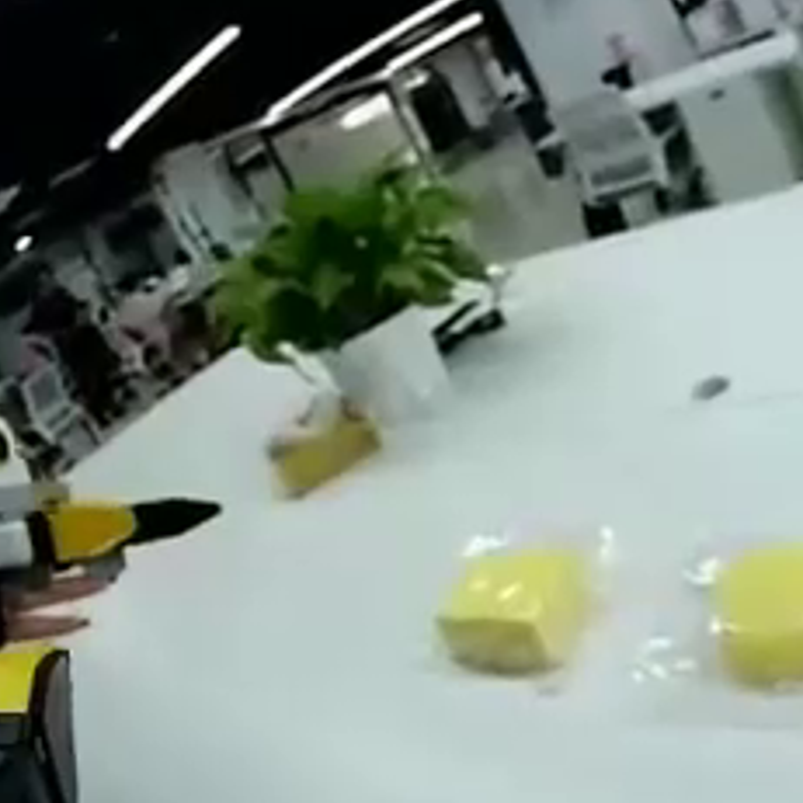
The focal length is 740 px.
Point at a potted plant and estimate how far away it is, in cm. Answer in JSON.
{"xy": [356, 258], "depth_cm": 89.3}
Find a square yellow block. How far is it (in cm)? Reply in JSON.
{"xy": [516, 606], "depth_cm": 44.6}
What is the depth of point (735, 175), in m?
3.140
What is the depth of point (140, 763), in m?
0.498
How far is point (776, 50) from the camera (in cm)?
311.7
